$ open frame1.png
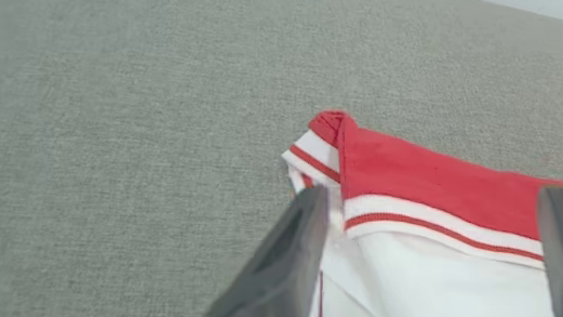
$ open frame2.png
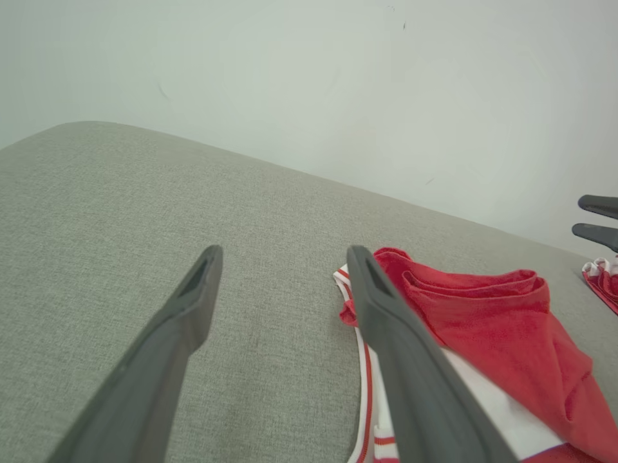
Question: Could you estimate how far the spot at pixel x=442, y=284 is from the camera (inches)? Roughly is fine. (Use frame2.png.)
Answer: The camera sees the spot at pixel x=442, y=284 at a depth of 9 inches.

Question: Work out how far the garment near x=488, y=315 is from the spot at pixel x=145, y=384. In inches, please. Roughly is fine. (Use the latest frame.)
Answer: The real-world distance between the garment near x=488, y=315 and the spot at pixel x=145, y=384 is approximately 9 inches.

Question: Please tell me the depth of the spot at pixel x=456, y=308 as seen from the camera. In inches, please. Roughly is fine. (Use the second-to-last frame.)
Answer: Along the camera's viewing axis, the spot at pixel x=456, y=308 is 7 inches out.

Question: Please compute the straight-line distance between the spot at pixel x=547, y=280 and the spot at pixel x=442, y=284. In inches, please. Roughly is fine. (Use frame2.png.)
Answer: The distance separating the spot at pixel x=547, y=280 and the spot at pixel x=442, y=284 is roughly 11 inches.

